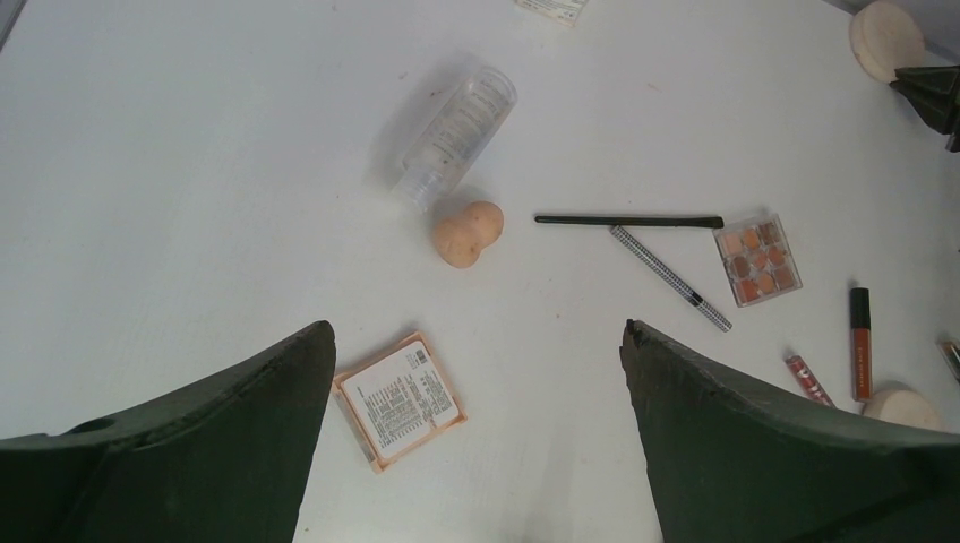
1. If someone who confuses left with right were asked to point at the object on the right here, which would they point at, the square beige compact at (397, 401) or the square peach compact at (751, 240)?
the square beige compact
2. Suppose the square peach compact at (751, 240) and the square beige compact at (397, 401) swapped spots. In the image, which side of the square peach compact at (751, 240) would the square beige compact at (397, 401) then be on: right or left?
right
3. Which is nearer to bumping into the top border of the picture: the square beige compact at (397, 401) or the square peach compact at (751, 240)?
the square peach compact
